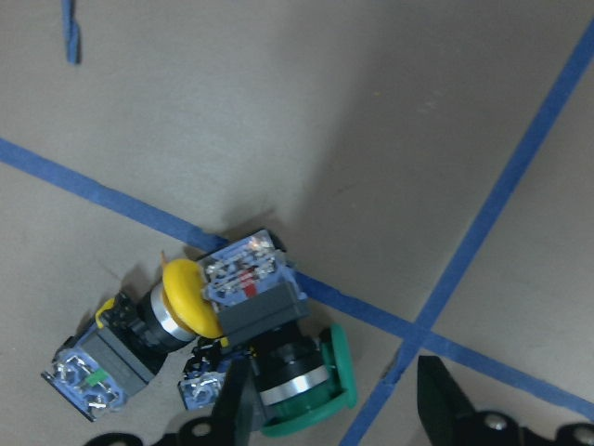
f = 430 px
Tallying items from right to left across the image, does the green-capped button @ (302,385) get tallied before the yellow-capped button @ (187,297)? yes
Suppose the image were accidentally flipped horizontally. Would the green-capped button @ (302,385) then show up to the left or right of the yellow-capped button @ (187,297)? left
